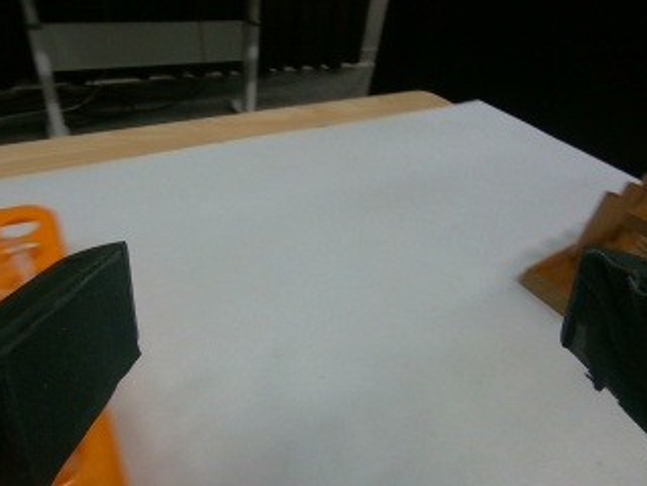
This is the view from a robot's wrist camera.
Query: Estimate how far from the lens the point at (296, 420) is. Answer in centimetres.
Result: approx. 21.5 cm
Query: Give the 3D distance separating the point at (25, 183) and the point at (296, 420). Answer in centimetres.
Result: approx. 27.7 cm
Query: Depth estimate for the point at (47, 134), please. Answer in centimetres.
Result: approx. 155.0 cm
